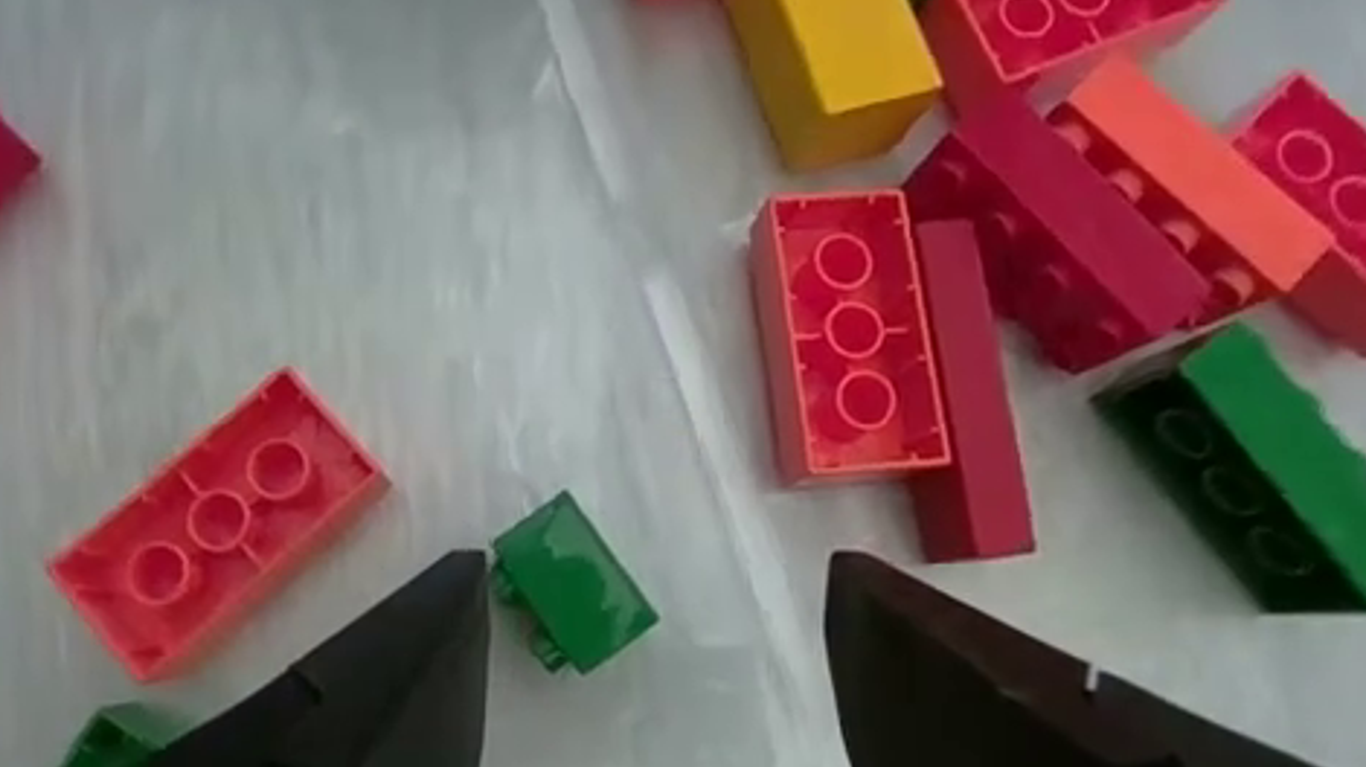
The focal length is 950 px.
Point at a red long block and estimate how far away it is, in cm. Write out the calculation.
Position in the image: (216, 521)
Endpoints: (96, 634), (344, 424)
Span in pixels = √((344 - 96)² + (634 - 424)²) = 325 px
Actual span ≈ 6.5 cm
Distance from the camera = focal length × actual span / span in pixels = 950 × 6.5 / 325 = 19.0 cm
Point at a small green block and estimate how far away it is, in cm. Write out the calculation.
Position in the image: (574, 579)
Endpoints: (518, 524), (611, 654)
Span in pixels = √((611 - 518)² + (654 - 524)²) = 160 px
Actual span ≈ 3.1 cm
Distance from the camera = focal length × actual span / span in pixels = 950 × 3.1 / 160 = 18.4 cm
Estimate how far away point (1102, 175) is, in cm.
21.6
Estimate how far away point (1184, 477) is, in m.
0.22
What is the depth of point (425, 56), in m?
0.24
